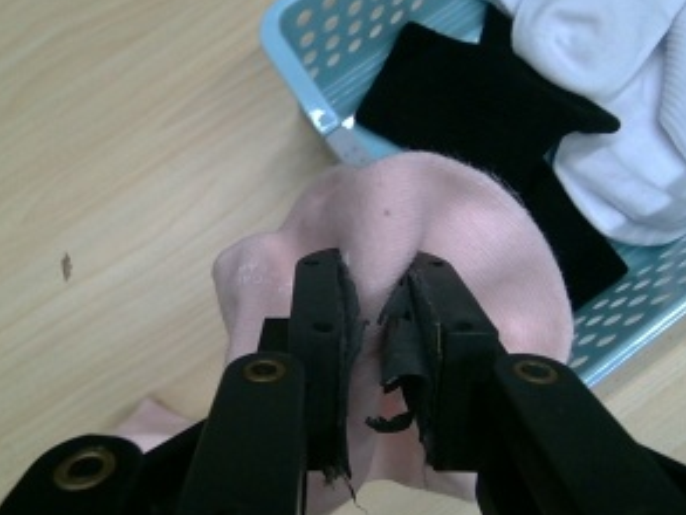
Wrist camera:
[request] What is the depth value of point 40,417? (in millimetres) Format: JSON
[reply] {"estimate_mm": 273}
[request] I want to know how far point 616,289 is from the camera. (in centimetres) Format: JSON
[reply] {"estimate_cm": 26.8}
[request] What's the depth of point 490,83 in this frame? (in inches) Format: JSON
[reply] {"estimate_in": 11.4}
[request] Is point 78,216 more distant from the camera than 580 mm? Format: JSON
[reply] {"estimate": false}
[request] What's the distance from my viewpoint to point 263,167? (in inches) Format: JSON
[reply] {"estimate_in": 11.8}
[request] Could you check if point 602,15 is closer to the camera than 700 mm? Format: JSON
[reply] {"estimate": true}
